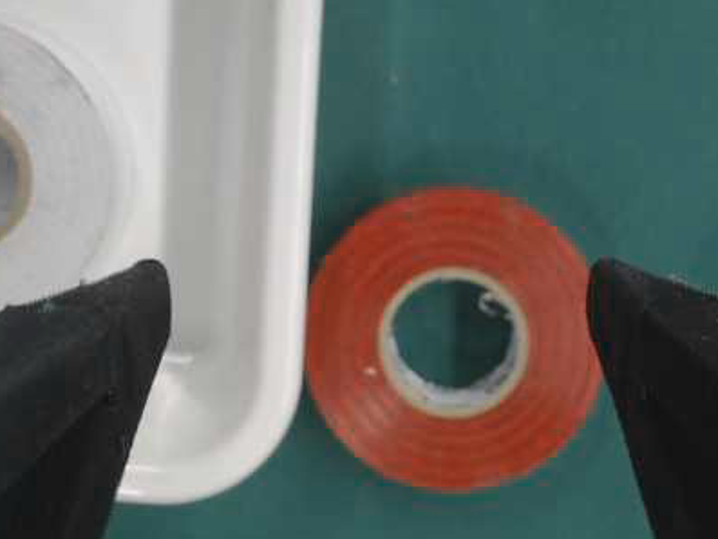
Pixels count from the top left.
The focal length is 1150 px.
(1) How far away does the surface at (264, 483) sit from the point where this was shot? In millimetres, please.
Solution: Approximately 306 mm
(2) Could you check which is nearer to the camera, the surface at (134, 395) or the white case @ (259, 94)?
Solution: The surface at (134, 395)
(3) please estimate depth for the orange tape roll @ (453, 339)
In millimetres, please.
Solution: Approximately 296 mm
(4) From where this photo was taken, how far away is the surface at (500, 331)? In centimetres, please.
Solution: Approximately 29.5 cm
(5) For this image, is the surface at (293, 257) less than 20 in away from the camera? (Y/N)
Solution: Y
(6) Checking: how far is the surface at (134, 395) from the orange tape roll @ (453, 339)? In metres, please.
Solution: Approximately 0.155 m
